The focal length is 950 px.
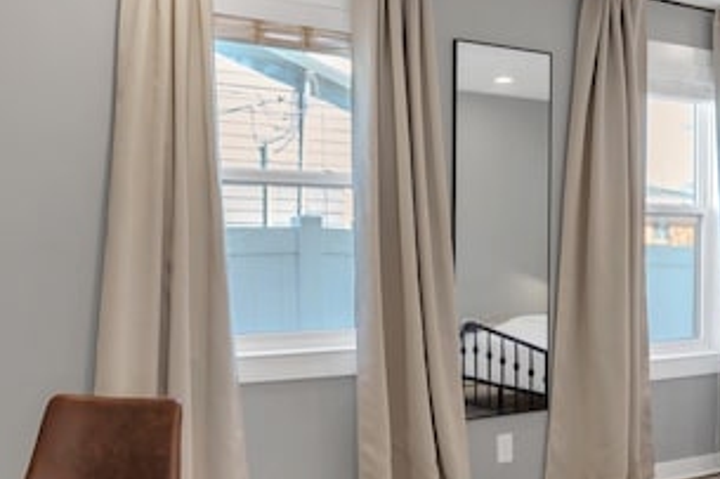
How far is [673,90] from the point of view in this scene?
4.93 m

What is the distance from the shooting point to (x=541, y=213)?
437 cm

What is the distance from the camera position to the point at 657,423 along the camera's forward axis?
4.83 m

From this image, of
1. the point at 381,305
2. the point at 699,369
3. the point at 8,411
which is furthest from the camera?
the point at 699,369

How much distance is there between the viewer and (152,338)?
131 inches

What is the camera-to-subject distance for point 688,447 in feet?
16.2

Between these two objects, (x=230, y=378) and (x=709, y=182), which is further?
(x=709, y=182)

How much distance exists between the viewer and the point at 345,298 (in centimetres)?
394

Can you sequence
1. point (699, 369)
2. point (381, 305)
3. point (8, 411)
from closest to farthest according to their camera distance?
1. point (8, 411)
2. point (381, 305)
3. point (699, 369)

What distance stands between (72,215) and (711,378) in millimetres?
3446

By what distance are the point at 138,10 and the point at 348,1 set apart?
910mm

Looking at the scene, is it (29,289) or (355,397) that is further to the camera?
(355,397)

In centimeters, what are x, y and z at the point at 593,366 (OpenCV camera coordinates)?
(110, 60, 444)

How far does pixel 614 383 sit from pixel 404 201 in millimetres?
1426

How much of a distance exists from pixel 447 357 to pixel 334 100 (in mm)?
1163

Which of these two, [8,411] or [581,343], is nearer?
[8,411]

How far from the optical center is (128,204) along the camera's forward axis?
3275mm

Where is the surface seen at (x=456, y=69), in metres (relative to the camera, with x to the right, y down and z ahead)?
(0.42, -0.74, 4.12)

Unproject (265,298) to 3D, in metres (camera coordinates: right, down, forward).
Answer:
(-0.37, 0.24, 3.79)

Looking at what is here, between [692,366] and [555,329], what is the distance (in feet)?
3.35

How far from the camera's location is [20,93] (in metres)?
3.23

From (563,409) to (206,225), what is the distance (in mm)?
1978

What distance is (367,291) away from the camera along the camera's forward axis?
3.77 metres
